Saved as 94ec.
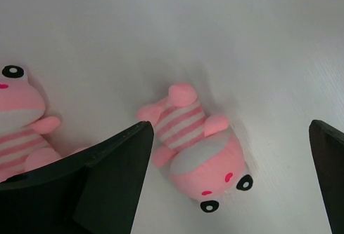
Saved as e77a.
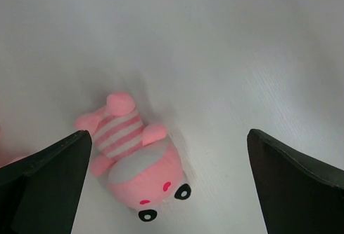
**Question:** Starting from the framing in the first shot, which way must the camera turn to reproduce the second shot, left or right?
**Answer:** right

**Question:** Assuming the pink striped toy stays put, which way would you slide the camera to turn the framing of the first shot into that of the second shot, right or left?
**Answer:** right

